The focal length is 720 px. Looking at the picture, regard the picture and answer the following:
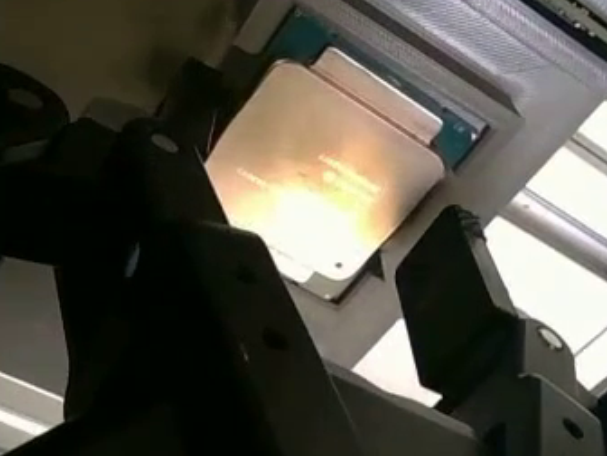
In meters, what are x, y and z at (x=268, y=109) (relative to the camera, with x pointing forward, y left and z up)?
(0.135, 0.007, 0.022)

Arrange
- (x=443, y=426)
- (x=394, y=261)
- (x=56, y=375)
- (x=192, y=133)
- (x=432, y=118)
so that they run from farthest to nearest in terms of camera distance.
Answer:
(x=56, y=375), (x=394, y=261), (x=432, y=118), (x=192, y=133), (x=443, y=426)

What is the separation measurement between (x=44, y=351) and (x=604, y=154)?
149mm

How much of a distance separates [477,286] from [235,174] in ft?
0.17

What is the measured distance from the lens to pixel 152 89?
14.7cm

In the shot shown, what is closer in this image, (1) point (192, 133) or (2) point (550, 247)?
(1) point (192, 133)

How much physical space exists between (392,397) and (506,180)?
0.272ft

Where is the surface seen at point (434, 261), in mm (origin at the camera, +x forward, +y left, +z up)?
(146, -27, -7)

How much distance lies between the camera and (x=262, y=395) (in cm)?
7.1

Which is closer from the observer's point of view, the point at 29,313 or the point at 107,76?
the point at 107,76

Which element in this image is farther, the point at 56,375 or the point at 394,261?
the point at 56,375

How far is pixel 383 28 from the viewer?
0.13 metres

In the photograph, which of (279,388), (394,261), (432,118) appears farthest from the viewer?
(394,261)

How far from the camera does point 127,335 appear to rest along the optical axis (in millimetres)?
91

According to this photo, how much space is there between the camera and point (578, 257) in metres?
0.18

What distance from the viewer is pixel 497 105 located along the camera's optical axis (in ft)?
0.46

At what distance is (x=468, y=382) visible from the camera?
0.12 meters

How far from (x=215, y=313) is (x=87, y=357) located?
0.092 feet

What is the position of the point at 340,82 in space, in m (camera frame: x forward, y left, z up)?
(0.134, -0.007, 0.027)

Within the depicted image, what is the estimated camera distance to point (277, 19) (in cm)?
12.9

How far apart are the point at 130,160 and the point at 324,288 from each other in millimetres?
70

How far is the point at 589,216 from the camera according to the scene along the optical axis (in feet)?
0.58

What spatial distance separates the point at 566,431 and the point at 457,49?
0.08 m
